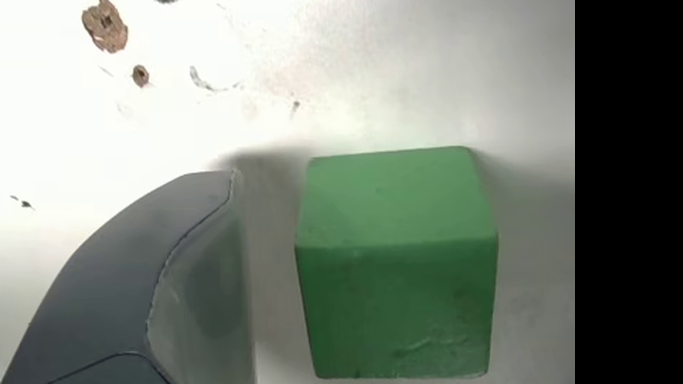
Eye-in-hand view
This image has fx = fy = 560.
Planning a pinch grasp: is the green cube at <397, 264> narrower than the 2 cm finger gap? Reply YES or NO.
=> NO
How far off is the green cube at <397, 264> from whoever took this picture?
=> 11.0 cm
